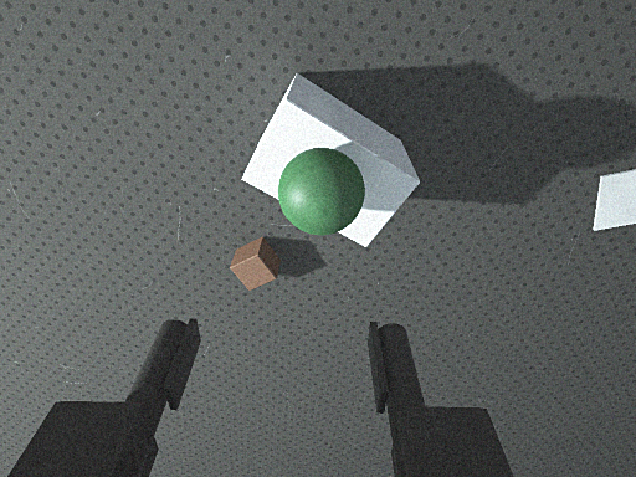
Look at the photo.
The real-world distance between the tile at (616,200) and the spot at (174,190) is approximately 0.332 m.
The photo places the ball at (321,190) at a depth of 0.172 m.
The straight-line distance between the box at (344,133) and the block at (256,263) is 0.138 m.
